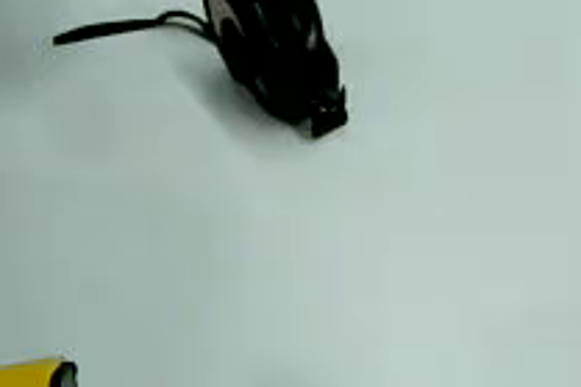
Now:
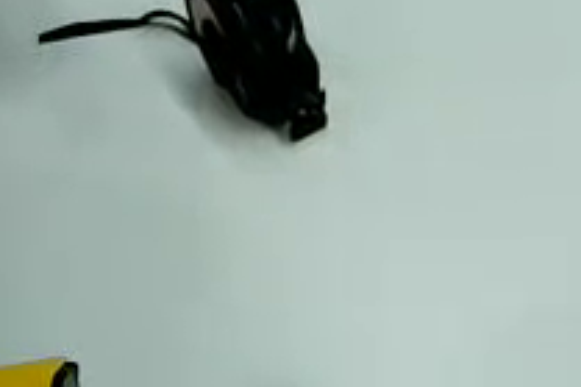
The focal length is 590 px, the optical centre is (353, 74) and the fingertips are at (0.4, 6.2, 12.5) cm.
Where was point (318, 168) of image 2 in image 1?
[334, 164]
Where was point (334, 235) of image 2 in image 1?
[355, 229]
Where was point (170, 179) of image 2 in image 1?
[186, 178]
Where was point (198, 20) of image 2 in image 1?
[217, 20]
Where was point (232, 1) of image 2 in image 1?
[252, 0]
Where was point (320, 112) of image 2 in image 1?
[340, 109]
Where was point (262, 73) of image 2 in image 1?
[281, 71]
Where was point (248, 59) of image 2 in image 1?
[267, 57]
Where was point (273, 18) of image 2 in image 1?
[293, 16]
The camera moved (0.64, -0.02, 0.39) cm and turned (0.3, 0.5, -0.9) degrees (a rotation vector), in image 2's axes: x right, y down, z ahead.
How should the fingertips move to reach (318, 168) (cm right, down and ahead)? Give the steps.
In image 1: (334, 164)
Lens distortion: small
Without the rotation = (334, 164) rotated by (-0.3, -0.5, 0.9) degrees = (327, 167)
Parallax in x = 327 - 318 = 9 px, too small to triangulate
Estimated depth ≈ 28.8 cm
Right of the camera = (x - centre x) · depth / focal length = (318 - 353) · 28.8 / 590 = -1.7 cm
Down from the camera = (y - centre y) · depth / focal length = (168 - 74) · 28.8 / 590 = 4.6 cm
From the fingertips = (right, down, depth) - fingertips = (-1.7, 4.6, 28.8) - (0.4, 6.2, 12.5) = (-2.1, -1.6, 16.3) cm
If I closed now, would that point be between the fingertips? no
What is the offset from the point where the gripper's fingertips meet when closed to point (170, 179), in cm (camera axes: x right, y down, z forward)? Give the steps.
In image 1: (186, 178)
Lens distortion: small
Without the rotation = (186, 178) rotated by (-0.3, -0.5, 0.9) degrees = (179, 179)
Parallax in x = 179 - 170 = 9 px, too small to triangulate
Estimated depth ≈ 28.8 cm
Right of the camera ≈ -9.3 cm
Down from the camera ≈ 5.4 cm
From the fingertips = (right, down, depth) - fingertips = (-9.3, 5.4, 28.8) - (0.4, 6.2, 12.5) = (-9.7, -0.8, 16.3) cm
If I closed now, would that point be between the fingertips? no
